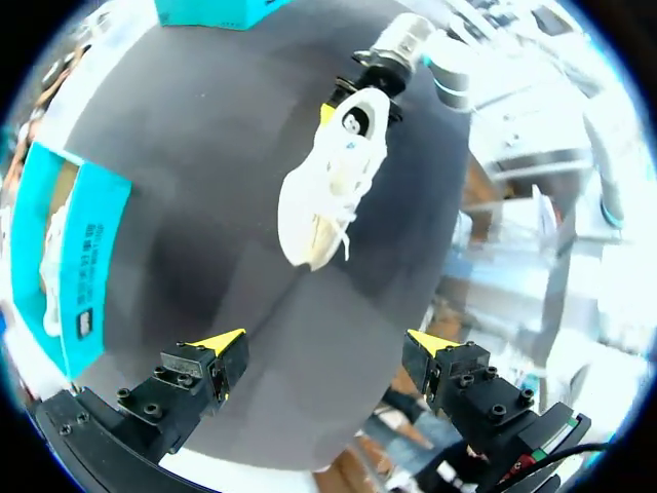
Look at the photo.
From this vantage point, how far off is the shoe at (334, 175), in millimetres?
272 millimetres
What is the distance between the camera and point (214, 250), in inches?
12.2 inches
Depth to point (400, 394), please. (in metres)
1.195 metres
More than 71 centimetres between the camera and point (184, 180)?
no
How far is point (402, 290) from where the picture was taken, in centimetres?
41.5 centimetres
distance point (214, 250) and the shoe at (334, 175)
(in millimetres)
213 millimetres
